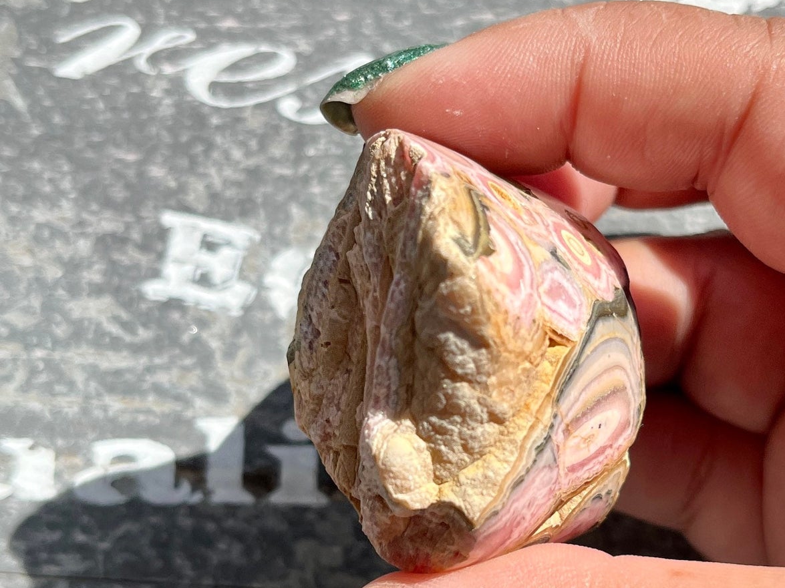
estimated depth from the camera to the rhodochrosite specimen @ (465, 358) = 14 cm
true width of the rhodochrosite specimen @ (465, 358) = 3 cm
